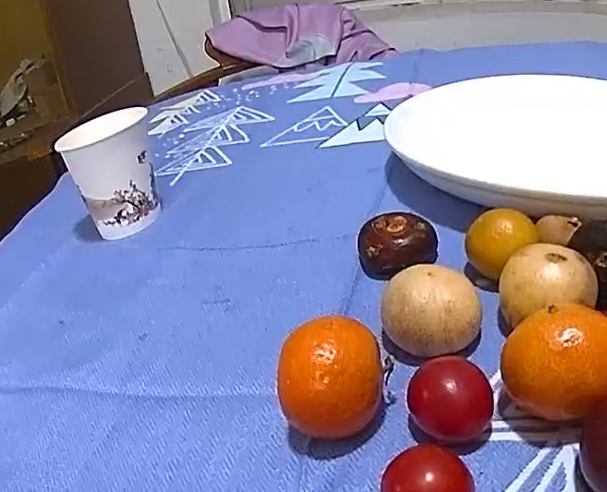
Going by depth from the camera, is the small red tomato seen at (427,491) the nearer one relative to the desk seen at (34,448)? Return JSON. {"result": true}
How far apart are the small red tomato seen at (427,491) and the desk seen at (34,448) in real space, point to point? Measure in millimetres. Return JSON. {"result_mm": 196}
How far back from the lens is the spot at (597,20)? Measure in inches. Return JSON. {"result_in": 52.8}
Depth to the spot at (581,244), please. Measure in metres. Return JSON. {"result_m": 0.243}
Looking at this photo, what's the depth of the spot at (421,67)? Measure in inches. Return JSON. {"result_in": 25.4}
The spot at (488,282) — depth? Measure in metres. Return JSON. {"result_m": 0.279}
